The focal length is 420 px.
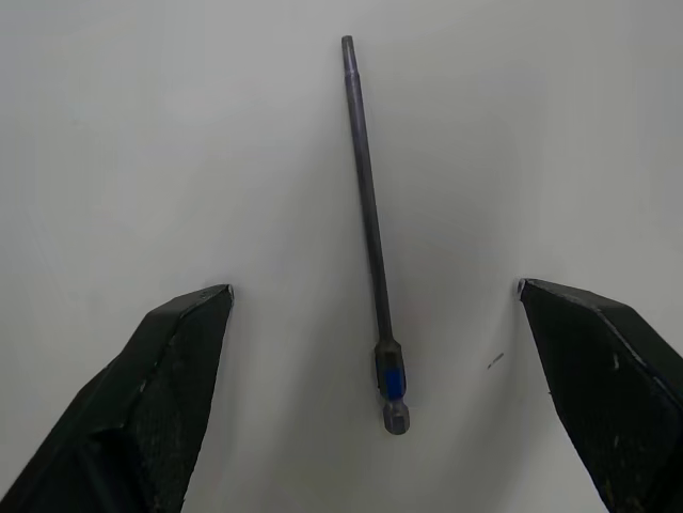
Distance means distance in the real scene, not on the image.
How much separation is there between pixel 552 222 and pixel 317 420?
3.05 inches

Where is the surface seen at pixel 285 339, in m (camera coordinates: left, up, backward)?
(0.013, -0.020, -0.104)

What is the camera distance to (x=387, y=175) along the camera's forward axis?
10.0cm

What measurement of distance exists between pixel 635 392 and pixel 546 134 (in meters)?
0.064

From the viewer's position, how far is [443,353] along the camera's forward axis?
10.6cm

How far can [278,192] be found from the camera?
99 millimetres

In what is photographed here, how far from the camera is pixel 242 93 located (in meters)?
0.096

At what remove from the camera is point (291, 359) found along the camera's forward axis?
4.13 inches

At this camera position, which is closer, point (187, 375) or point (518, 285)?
point (187, 375)

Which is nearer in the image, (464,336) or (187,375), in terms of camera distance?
(187,375)

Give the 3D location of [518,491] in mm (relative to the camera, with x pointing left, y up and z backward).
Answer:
(-49, -63, -111)

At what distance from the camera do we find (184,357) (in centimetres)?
7.3

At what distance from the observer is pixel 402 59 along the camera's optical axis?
0.097m

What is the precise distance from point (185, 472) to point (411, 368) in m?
0.058

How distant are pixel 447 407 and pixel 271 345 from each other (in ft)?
0.158

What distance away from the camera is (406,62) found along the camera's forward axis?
9.7 centimetres

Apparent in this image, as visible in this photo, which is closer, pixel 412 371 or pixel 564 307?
pixel 564 307

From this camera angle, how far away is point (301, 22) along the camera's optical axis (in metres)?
0.094

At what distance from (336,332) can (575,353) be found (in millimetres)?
52

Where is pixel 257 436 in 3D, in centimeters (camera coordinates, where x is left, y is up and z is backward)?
(2.0, -4.6, -10.7)
